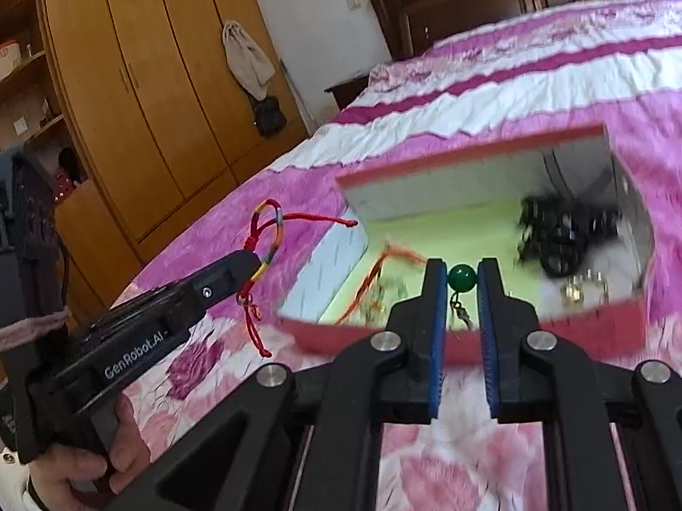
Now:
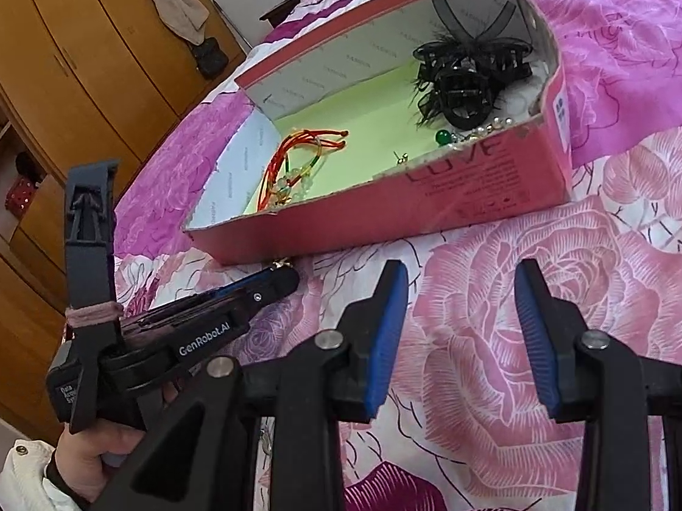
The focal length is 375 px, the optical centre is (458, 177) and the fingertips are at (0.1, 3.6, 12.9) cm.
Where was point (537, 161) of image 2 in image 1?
[632, 325]
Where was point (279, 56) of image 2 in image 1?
[387, 170]
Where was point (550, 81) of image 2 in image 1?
[649, 264]
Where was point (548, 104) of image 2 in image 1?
[647, 283]
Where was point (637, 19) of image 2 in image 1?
out of view
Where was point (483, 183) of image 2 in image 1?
[587, 335]
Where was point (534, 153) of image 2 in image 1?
[631, 319]
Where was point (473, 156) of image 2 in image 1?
[587, 318]
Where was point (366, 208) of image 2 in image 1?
[476, 341]
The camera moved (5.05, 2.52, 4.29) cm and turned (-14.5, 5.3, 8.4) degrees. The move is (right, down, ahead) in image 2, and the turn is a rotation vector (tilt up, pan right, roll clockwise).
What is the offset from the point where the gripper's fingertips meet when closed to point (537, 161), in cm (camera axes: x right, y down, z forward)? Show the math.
Same point in image 1: (632, 325)
Lens distortion: too large to triangulate
Estimated depth ≈ 15.5 cm
Right of the camera = (x - centre x) · depth / focal length = (537 - 458) · 15.5 / 375 = 3.3 cm
Down from the camera = (y - centre y) · depth / focal length = (161 - 177) · 15.5 / 375 = -0.7 cm
Offset = (right, down, depth) - fingertips = (3.3, -0.7, 15.5) - (0.1, 3.6, 12.9) = (3.2, -4.3, 2.6) cm
Between the fingers? no
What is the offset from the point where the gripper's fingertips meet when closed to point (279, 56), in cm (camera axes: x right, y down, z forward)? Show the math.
Same point in image 1: (387, 170)
Lens distortion: too large to triangulate
Estimated depth ≈ 29.2 cm
Right of the camera ≈ -15.9 cm
Down from the camera ≈ -10.7 cm
Offset = (right, down, depth) - fingertips = (-15.9, -10.7, 29.2) - (0.1, 3.6, 12.9) = (-16.0, -14.3, 16.3) cm
Between the fingers? no
